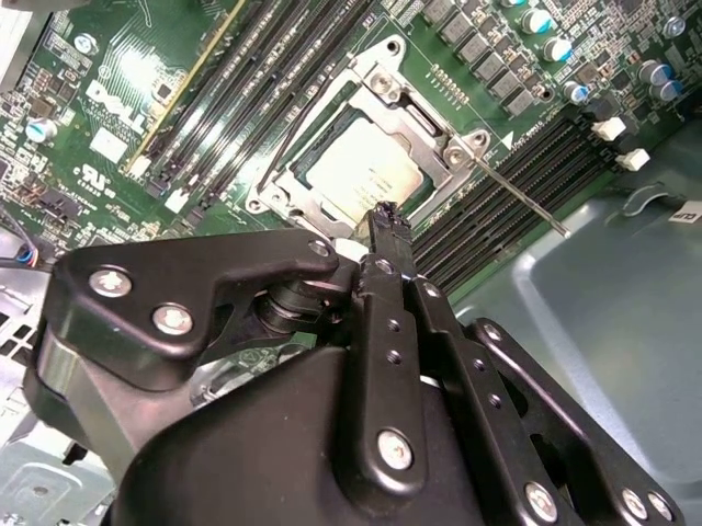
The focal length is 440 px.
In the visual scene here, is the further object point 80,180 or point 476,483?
point 80,180

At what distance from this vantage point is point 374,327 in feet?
0.298

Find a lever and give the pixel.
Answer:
(522, 199)

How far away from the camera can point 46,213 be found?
0.696 feet

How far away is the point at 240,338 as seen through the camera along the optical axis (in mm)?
108

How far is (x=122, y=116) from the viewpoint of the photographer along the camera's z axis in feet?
0.617

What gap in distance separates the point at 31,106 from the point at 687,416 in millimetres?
269

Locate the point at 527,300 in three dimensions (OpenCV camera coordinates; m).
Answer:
(0.085, 0.019, 0.208)

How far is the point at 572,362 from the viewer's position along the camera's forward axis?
6.76 inches

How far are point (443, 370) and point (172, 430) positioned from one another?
57 mm

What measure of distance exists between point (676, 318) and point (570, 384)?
4.3cm

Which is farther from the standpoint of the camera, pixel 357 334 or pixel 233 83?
pixel 233 83

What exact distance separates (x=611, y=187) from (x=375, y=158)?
0.377 ft

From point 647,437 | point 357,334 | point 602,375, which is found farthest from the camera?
point 602,375

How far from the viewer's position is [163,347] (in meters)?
0.066

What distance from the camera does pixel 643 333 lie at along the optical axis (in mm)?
158

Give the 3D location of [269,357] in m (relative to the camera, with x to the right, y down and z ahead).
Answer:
(-0.049, 0.059, 0.263)

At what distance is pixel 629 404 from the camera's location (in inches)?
5.78
